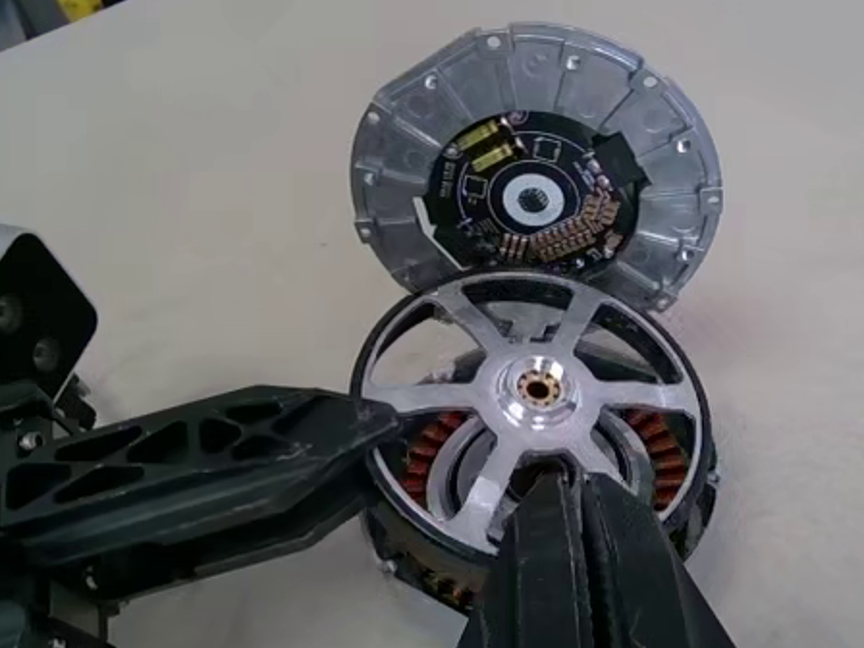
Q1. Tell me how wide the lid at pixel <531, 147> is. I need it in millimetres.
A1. roughly 86 mm

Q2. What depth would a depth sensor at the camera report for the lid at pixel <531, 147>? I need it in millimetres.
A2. roughly 180 mm

